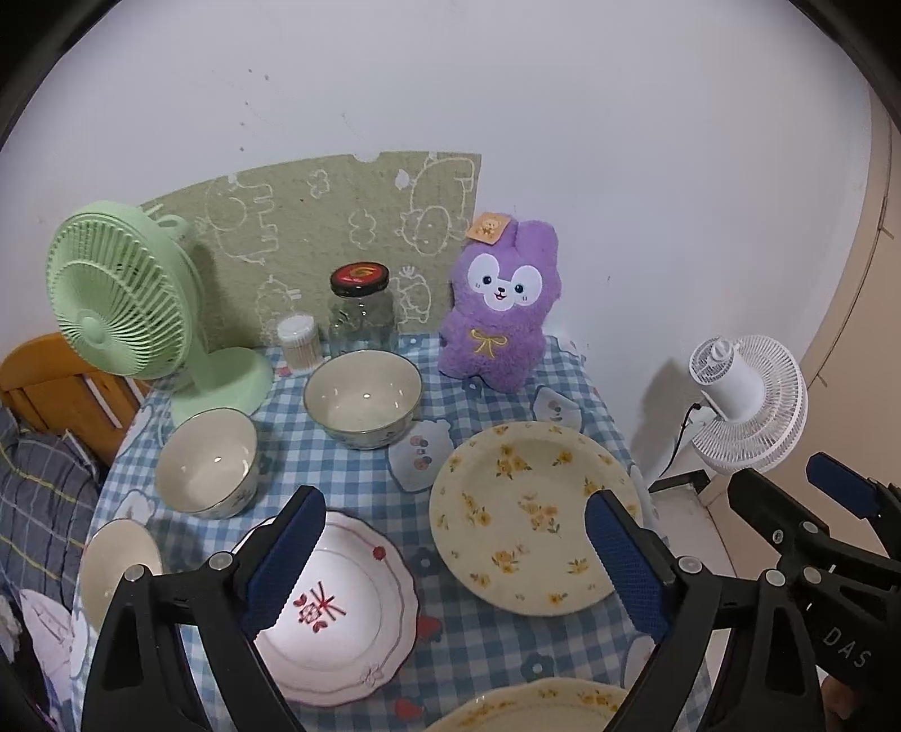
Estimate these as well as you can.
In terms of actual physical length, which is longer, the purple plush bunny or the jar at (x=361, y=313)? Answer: The purple plush bunny.
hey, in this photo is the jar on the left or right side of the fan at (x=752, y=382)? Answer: Left.
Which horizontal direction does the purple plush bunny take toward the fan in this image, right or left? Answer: Right.
